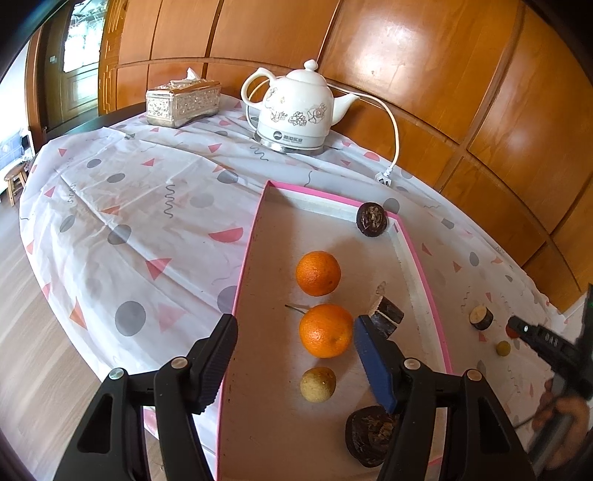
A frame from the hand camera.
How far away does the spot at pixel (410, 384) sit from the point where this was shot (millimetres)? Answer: Approximately 63 mm.
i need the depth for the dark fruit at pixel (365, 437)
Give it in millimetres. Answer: Approximately 110 mm.
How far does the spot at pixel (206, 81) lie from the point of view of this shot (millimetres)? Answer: Approximately 411 mm.
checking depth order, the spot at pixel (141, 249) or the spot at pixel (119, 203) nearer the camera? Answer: The spot at pixel (141, 249).
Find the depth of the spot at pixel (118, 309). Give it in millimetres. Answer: Approximately 147 mm.
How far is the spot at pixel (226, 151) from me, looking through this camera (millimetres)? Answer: Approximately 357 mm.
